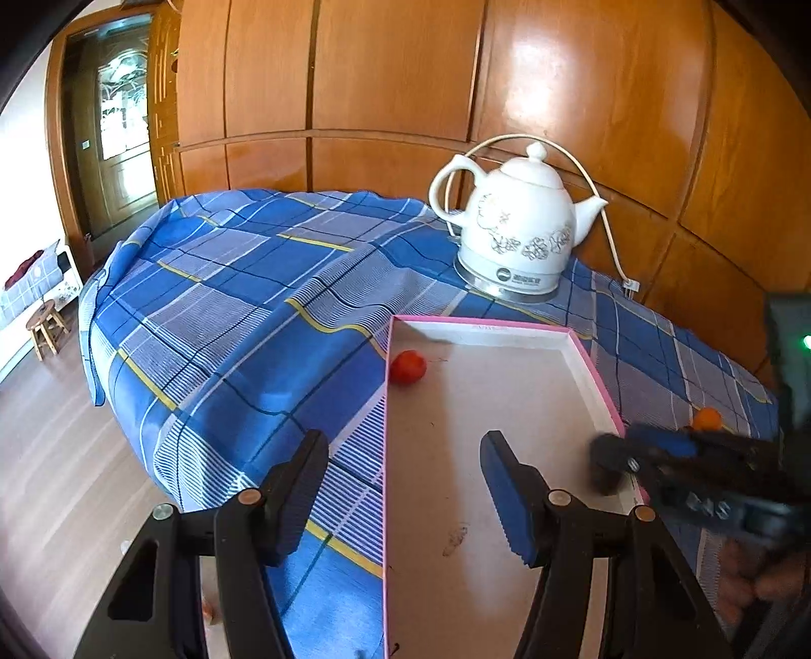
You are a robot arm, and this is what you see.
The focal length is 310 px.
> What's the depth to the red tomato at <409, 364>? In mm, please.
Approximately 247 mm
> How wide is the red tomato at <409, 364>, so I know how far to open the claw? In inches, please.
Approximately 1.2 in
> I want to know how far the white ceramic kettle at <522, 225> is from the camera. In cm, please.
Approximately 31.2 cm
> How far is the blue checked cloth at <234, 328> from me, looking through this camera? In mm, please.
Approximately 299 mm
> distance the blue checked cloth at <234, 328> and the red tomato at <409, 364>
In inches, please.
Approximately 7.7 in
